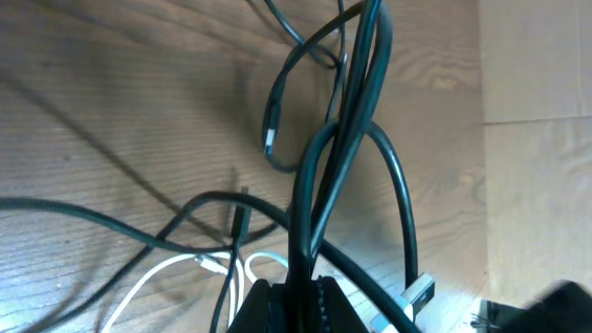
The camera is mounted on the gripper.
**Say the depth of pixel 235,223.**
27.4 cm

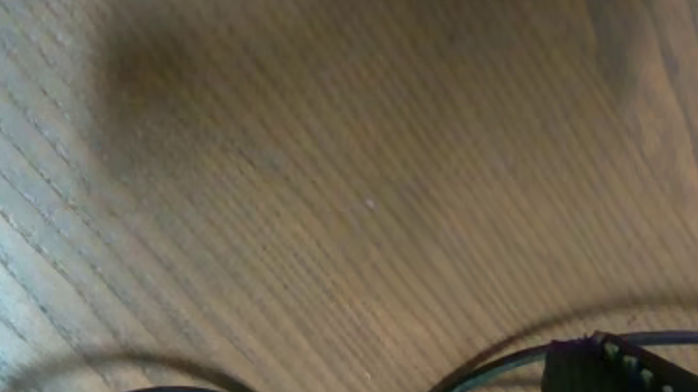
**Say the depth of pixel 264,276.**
18.5 cm

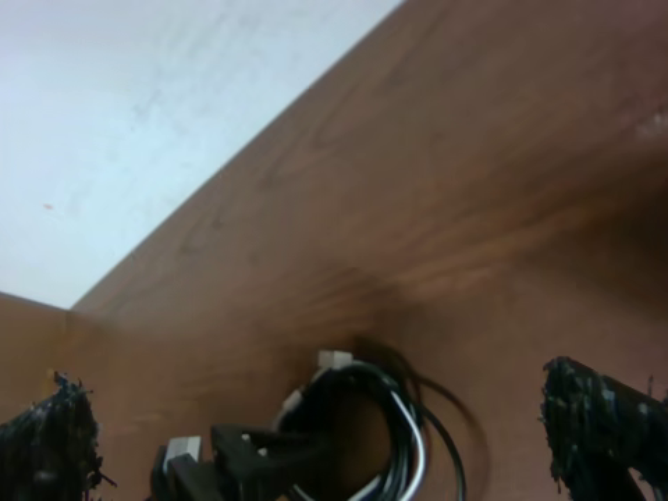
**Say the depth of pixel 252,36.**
51.9 cm

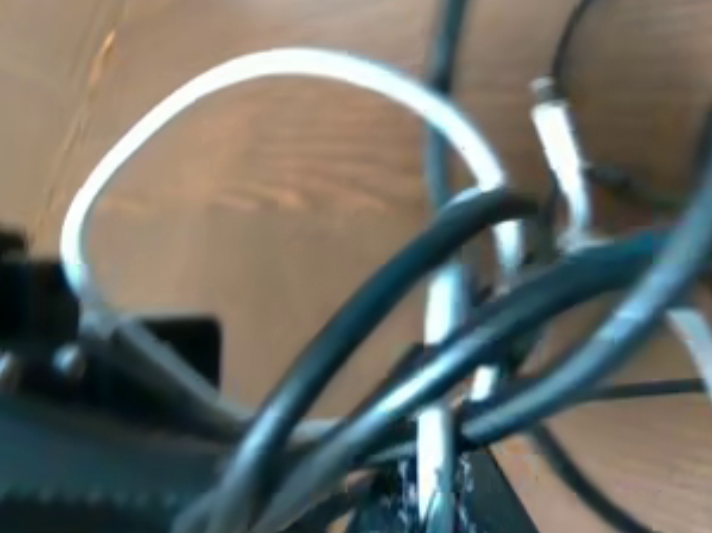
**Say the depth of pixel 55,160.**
88.7 cm

